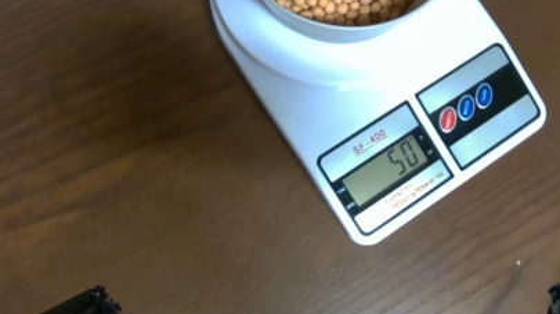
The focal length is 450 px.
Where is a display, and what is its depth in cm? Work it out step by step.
Pixel: (401, 158)
Opposite edges: (350, 192), (419, 148)
Size in pixels = √((419 - 350)² + (192 - 148)²) = 82 px
True size ≈ 5.0 cm
Depth = focal length · true size / size in pixels = 450 · 5.0 / 82 = 27.4 cm
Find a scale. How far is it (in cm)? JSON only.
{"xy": [401, 108], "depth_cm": 27.3}
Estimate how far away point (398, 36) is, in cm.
26.9
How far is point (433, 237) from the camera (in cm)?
28.5
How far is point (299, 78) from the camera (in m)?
0.26
